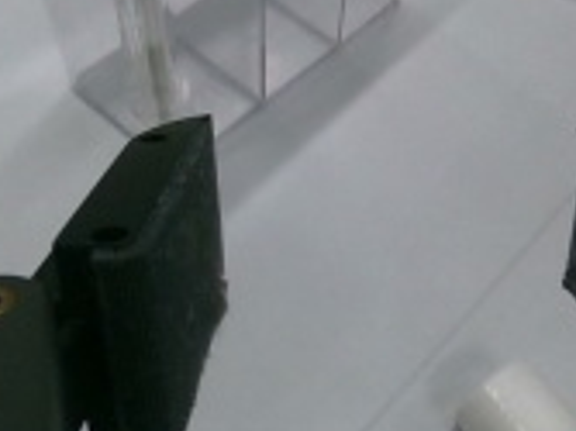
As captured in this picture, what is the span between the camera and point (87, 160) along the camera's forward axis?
0.261 metres

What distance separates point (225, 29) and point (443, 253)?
3.87 inches

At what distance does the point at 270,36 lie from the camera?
25.5cm

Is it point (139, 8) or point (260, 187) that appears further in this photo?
point (260, 187)

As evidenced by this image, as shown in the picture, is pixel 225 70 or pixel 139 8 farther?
pixel 225 70

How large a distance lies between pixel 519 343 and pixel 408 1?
0.155m

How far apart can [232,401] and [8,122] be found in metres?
0.131

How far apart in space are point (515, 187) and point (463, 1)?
0.313ft

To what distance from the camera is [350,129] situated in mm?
271

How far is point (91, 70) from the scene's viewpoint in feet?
0.828

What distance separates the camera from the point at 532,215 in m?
0.250

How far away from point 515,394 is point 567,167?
0.344 feet

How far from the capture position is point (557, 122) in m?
0.274

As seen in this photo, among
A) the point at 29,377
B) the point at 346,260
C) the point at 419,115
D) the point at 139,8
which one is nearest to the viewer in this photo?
the point at 29,377

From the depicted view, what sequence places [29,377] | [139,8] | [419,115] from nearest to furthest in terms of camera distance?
1. [29,377]
2. [139,8]
3. [419,115]

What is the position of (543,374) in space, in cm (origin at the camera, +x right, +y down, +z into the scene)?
(7.7, 4.8, 21.8)

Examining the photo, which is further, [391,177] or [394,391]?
[391,177]

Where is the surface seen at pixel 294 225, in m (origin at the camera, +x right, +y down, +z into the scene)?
(0.003, 0.004, 0.247)

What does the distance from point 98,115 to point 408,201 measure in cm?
11.4

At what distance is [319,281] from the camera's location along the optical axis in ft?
0.774

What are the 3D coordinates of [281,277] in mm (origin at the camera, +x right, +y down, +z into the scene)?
(-2, 20, 236)

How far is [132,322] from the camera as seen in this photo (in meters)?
0.083

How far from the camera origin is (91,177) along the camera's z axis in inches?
10.16
